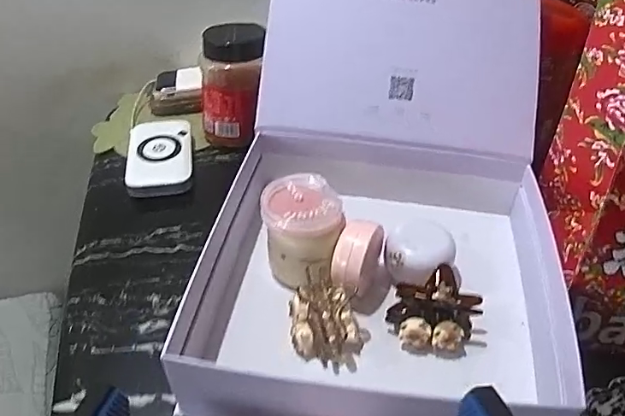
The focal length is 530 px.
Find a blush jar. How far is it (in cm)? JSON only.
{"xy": [300, 209], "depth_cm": 33.5}
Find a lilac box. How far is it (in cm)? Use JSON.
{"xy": [404, 4], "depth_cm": 38.3}
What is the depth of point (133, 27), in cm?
53.5
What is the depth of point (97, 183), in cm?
46.2
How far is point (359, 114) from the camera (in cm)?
39.9
